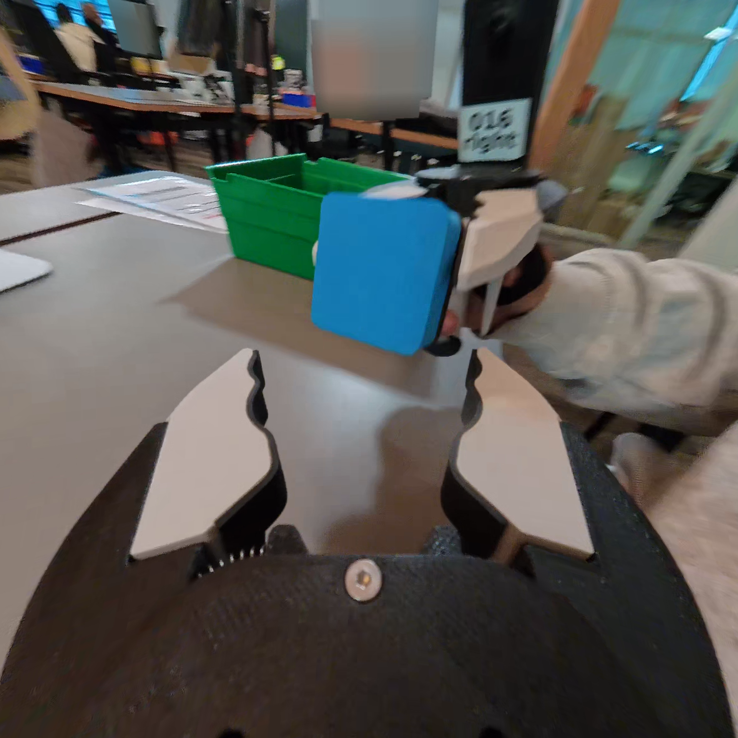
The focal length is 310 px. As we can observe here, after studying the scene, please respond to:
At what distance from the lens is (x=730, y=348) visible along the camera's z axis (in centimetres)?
23.6

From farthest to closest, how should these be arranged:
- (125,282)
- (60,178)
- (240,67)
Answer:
(60,178) → (240,67) → (125,282)

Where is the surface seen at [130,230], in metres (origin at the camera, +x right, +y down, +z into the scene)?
(-0.336, -0.195, 0.437)

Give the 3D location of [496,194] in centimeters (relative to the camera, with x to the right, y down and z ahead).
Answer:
(6.3, -8.7, 15.4)

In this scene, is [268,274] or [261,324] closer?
[261,324]

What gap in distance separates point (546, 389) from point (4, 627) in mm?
1497

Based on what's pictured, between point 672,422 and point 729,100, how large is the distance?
398.1 cm

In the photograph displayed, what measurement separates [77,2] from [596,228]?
6432mm

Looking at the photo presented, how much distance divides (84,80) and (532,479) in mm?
3735

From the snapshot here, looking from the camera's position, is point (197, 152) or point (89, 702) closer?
point (89, 702)

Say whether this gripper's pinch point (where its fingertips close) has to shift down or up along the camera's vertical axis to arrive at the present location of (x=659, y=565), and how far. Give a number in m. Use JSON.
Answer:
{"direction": "down", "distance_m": 0.044}

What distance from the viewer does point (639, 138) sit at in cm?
355.5

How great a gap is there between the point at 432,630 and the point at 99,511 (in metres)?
0.07

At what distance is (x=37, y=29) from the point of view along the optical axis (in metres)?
2.06

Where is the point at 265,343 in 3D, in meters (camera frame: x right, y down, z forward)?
(-0.096, -0.024, 0.289)

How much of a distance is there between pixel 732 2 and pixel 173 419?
660.5cm

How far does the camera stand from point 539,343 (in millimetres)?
252

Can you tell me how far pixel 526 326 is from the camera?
242mm

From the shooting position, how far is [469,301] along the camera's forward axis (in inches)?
8.20

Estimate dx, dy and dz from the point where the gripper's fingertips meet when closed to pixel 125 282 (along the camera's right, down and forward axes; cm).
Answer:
(-26.3, -8.5, 19.2)

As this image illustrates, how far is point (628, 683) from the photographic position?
1.57 inches

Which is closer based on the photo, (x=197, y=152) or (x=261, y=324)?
(x=261, y=324)

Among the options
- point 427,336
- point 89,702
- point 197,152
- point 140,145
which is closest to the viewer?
point 89,702

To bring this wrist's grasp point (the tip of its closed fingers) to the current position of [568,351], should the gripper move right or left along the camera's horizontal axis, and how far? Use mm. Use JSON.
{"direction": "right", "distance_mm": 165}

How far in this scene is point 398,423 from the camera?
238mm

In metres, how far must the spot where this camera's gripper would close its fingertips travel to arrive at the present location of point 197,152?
5.74

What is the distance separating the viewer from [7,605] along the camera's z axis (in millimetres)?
133
